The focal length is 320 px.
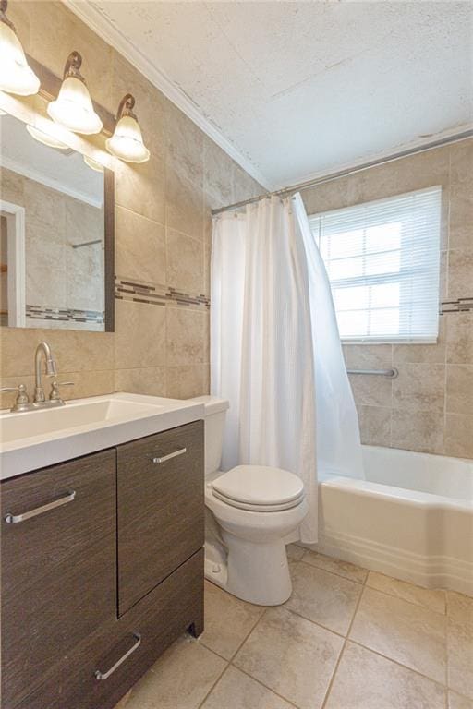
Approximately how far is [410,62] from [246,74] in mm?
780

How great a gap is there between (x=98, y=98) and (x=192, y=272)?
2.76 ft

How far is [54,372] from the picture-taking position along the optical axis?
1063 millimetres

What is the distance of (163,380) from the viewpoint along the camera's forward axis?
5.30 ft

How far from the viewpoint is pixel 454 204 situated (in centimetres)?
200

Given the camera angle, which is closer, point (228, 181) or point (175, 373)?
point (175, 373)

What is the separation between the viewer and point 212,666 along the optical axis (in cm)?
105

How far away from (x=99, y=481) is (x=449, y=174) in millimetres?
2555

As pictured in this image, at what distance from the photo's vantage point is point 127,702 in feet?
3.09

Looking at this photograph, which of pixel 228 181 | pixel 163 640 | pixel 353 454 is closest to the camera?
pixel 163 640

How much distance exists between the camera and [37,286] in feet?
3.71

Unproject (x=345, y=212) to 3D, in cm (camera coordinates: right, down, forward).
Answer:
(82, -107, 238)

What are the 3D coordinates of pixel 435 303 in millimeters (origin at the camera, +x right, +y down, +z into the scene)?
(1302, -335, 2072)

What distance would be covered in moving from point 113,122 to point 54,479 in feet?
4.80

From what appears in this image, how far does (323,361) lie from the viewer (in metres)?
1.80

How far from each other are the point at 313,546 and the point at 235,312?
4.39 feet

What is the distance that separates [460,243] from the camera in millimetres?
1988

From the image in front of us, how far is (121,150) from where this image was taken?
4.36 ft

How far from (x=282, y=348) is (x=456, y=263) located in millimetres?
1328

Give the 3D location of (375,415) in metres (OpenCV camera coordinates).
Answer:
(1.00, 0.44, 2.27)

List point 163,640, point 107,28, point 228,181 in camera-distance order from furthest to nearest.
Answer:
point 228,181, point 107,28, point 163,640

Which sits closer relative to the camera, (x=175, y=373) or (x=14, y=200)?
(x=14, y=200)

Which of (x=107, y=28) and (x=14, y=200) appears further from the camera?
(x=107, y=28)
